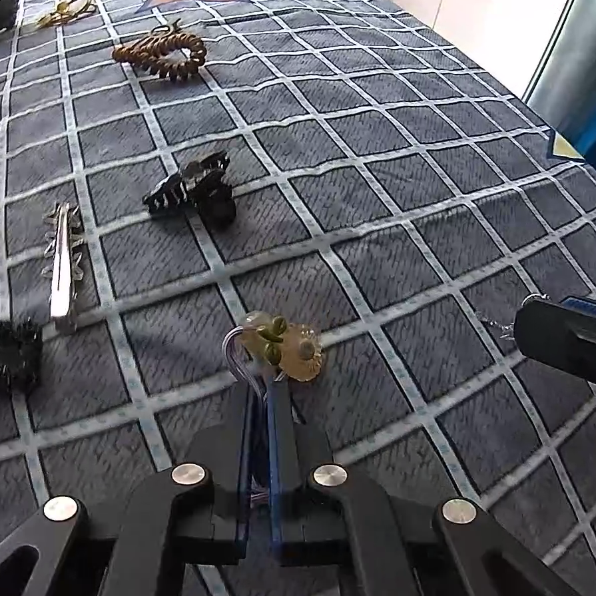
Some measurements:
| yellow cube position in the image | Not in view. |
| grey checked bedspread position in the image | (389, 152) |
